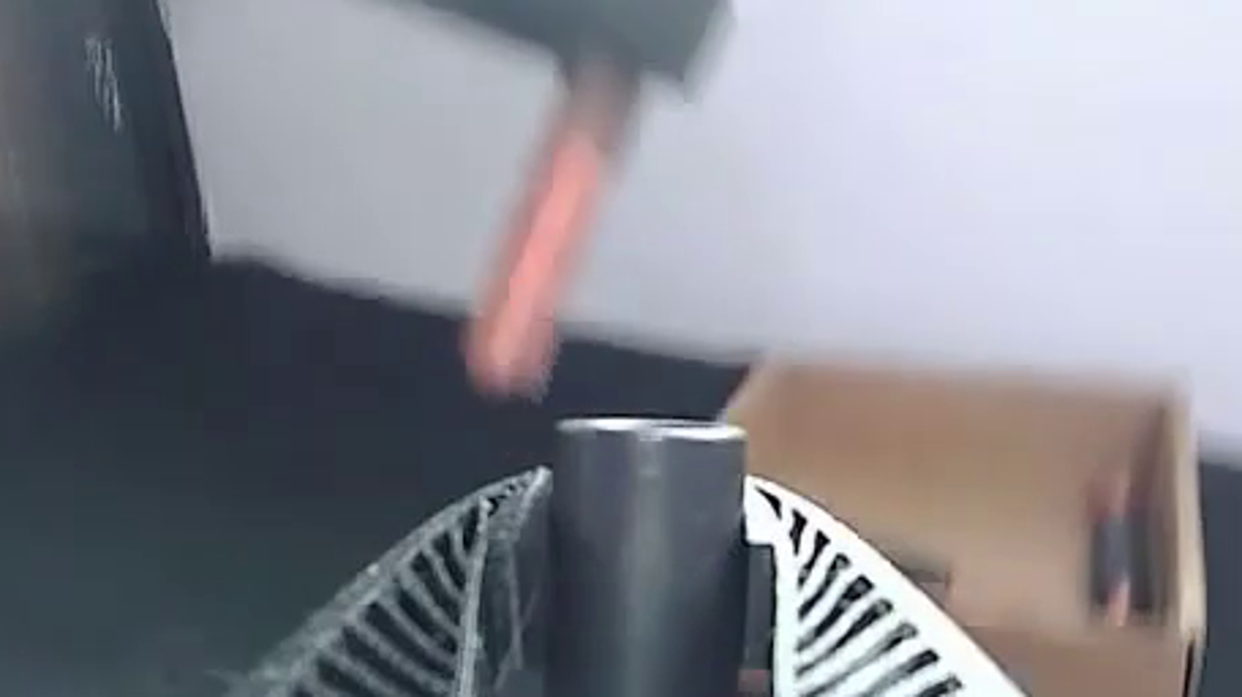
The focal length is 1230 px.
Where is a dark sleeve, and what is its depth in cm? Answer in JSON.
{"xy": [644, 608], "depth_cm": 11.9}
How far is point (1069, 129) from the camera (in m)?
0.470
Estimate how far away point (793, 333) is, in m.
0.565
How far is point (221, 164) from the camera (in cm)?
76.7
